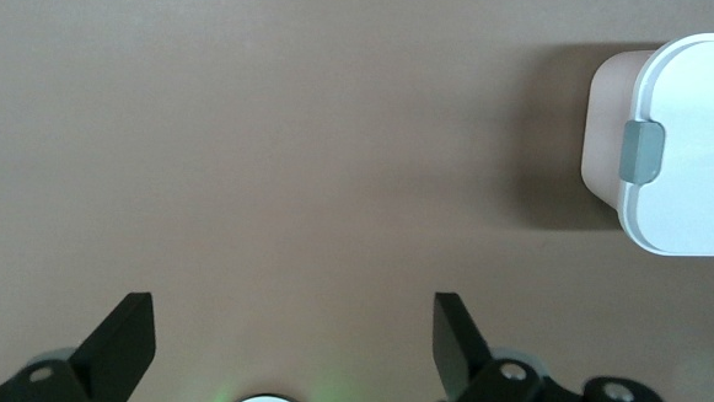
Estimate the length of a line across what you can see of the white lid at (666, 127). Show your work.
Actual size ≈ 22.0 cm
Edges: (666, 46), (666, 253)
Apparent size = 253 − 46 = 207 px
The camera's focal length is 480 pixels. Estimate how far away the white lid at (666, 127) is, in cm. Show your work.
Depth = focal length × actual size ÷ apparent size = 480 × 22.0 ÷ 207 = 51.0 cm
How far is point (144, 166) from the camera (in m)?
0.656
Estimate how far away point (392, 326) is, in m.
0.690
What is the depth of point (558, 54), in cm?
60.8
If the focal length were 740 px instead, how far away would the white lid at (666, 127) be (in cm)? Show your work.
Depth = focal length × actual size ÷ apparent size = 740 × 22.0 ÷ 207 = 78.6 cm
